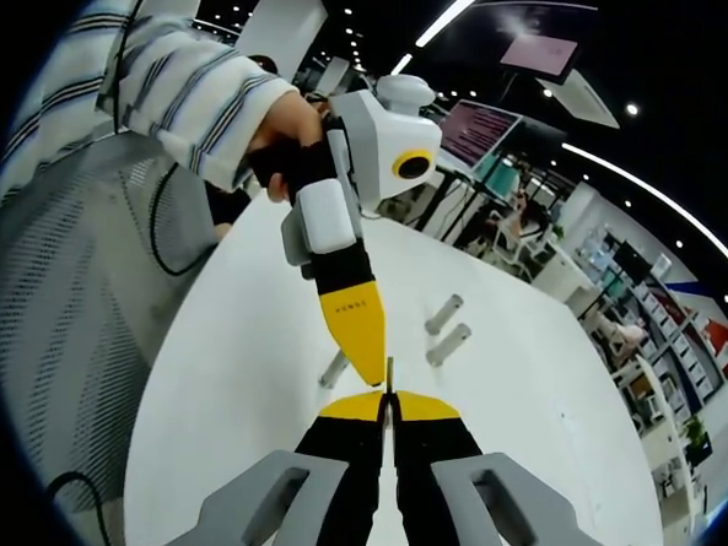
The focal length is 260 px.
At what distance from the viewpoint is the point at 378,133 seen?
5.19 inches

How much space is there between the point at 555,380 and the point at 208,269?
62.8 cm

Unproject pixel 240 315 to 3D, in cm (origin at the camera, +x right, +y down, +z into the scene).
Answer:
(-12.7, 4.3, 24.1)

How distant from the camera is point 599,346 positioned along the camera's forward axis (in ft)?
8.595

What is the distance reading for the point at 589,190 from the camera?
3.795 metres

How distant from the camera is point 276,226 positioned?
38.8 cm

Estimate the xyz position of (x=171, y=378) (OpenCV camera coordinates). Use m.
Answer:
(-0.161, 0.085, 0.158)

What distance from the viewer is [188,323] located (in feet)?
0.669

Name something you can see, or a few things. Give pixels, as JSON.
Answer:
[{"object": "thin metal cotter pin", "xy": [389, 373]}]

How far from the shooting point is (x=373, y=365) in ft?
0.365

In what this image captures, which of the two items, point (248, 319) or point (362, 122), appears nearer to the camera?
point (362, 122)

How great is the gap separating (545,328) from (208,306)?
0.735 m

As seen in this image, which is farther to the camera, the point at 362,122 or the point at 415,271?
the point at 415,271

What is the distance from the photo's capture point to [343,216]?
110 mm

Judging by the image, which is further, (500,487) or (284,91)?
(284,91)

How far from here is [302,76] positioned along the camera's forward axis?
4.011 m

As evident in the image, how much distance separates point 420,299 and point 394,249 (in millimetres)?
132

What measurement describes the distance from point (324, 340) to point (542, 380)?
0.410m
